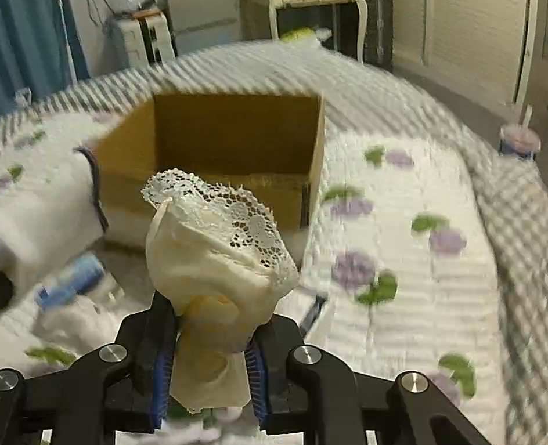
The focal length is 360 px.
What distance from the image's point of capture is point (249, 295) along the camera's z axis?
0.09m

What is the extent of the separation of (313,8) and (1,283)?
263.6 centimetres

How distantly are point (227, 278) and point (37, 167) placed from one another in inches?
20.62

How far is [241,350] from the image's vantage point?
9.8 centimetres

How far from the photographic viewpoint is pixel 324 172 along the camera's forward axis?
457 millimetres

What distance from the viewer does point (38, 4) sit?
1544mm

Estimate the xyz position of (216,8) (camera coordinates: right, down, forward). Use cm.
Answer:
(-29.0, -122.4, 177.9)

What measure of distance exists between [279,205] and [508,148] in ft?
1.86

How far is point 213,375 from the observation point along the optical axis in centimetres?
10.6

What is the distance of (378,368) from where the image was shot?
0.925 ft

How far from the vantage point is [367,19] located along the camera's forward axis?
2.19 meters

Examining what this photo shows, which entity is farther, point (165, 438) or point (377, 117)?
point (377, 117)

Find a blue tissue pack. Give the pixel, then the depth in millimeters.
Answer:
(70, 279), 280 millimeters

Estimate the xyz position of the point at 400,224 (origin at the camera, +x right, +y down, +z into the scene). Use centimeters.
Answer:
(14.2, 0.4, 38.4)

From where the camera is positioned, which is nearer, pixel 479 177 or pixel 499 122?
pixel 479 177

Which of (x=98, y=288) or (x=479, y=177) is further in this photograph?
(x=479, y=177)

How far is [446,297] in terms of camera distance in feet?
1.05

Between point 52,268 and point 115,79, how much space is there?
677 mm
